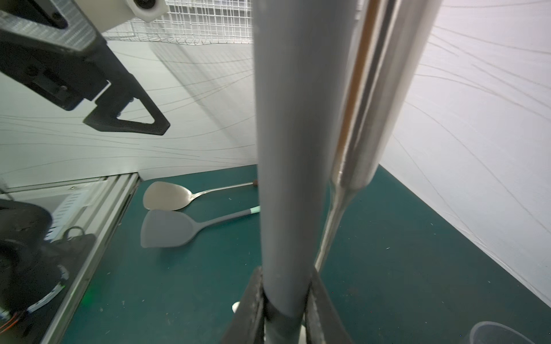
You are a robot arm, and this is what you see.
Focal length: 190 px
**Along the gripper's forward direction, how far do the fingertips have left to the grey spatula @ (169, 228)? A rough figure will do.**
about 230 mm

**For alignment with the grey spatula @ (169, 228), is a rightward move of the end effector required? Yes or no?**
no

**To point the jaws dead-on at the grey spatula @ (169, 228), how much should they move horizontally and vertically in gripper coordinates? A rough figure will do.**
229 mm to the left / 186 mm down

